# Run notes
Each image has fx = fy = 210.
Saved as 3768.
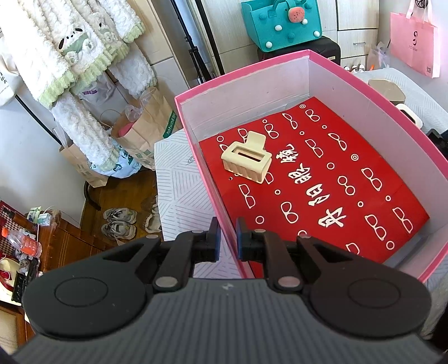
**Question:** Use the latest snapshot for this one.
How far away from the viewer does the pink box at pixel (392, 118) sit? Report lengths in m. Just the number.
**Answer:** 0.165

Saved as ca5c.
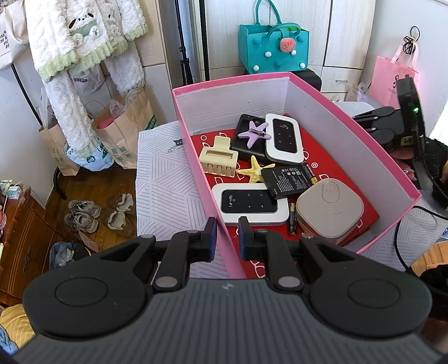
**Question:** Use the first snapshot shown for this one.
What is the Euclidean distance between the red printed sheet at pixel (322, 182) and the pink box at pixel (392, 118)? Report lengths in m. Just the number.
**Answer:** 0.113

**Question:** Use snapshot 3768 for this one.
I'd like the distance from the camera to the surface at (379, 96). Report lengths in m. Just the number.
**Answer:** 0.170

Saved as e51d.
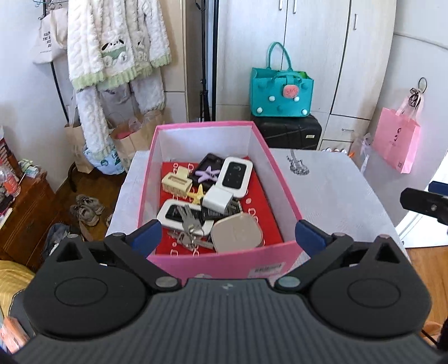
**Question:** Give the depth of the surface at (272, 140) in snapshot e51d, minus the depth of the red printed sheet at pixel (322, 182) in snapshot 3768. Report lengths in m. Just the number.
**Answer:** 0.770

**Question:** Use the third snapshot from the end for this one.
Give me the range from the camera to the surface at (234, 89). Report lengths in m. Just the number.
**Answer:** 0.265

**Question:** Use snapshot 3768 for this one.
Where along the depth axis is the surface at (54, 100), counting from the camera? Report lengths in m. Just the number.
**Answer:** 0.396

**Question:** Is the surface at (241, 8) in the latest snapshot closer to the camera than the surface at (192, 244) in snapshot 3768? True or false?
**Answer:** False

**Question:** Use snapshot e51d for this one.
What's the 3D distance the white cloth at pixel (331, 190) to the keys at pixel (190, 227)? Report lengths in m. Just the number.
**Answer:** 0.326

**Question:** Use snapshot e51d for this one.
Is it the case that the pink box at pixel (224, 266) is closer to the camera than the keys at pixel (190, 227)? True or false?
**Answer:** True

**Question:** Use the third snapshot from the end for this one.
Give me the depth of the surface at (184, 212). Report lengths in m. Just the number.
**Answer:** 0.272

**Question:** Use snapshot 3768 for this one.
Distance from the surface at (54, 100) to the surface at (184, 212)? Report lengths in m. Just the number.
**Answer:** 0.493

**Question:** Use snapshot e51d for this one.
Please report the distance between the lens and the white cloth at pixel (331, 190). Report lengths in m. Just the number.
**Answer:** 0.444

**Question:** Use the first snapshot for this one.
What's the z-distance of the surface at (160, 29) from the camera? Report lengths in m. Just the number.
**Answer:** 0.799

